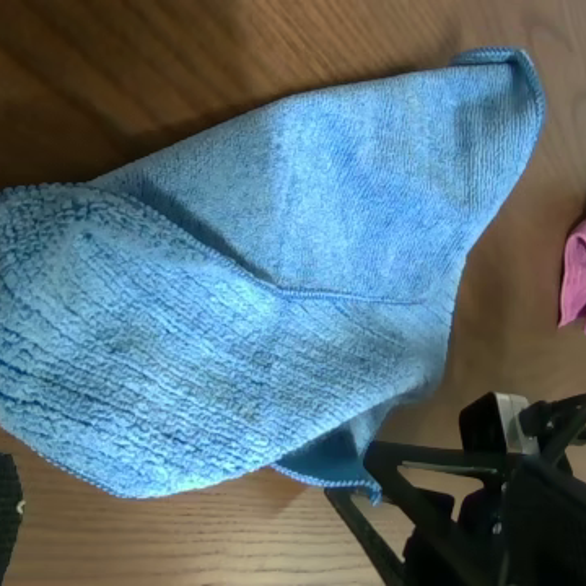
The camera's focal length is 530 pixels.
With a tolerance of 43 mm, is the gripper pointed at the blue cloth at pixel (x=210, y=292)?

Yes

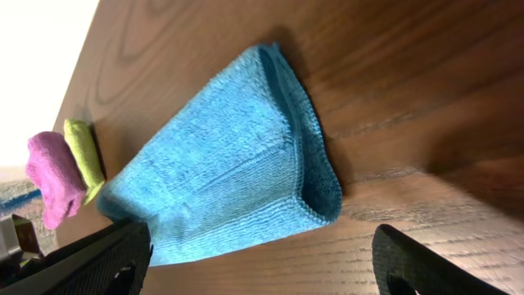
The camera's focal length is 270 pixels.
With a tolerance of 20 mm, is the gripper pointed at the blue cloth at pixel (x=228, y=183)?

No

